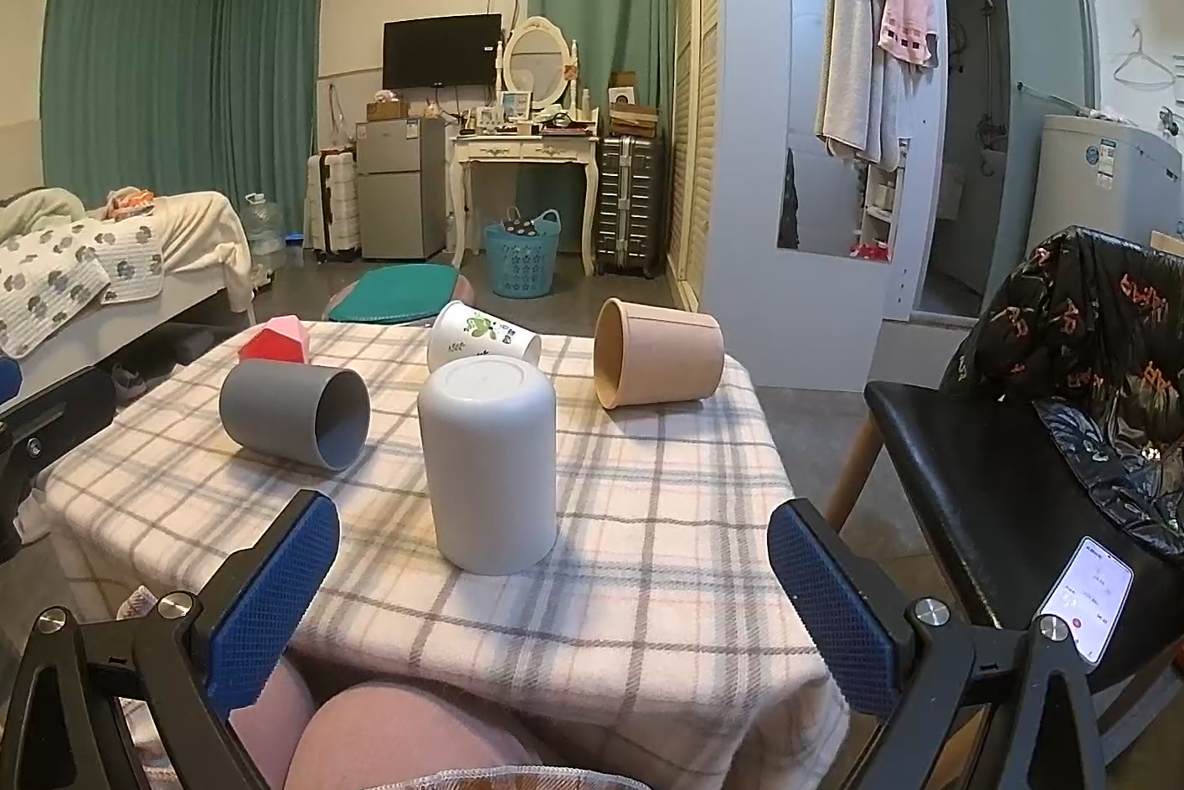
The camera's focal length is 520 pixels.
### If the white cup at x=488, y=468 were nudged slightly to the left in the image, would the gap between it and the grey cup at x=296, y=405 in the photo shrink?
yes

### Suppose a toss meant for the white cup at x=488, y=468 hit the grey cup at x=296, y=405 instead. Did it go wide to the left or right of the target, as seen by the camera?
left

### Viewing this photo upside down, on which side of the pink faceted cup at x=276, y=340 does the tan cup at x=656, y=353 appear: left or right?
left

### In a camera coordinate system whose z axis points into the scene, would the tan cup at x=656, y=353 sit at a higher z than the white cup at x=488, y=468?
yes

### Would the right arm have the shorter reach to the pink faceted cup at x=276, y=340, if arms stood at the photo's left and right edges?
no

